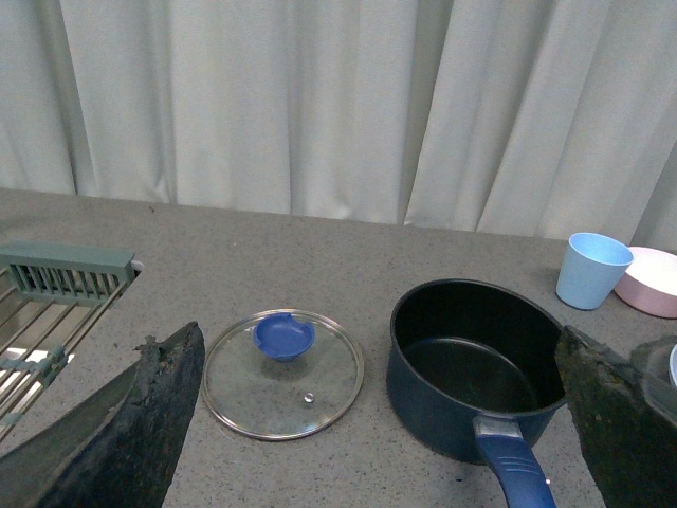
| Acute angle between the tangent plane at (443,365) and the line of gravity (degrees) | 88 deg |
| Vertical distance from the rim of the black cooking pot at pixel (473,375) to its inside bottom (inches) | 3.2 inches |
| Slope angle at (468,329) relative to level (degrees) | 89 deg |
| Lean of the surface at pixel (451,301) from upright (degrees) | 1 deg |
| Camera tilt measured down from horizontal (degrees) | 32 deg |
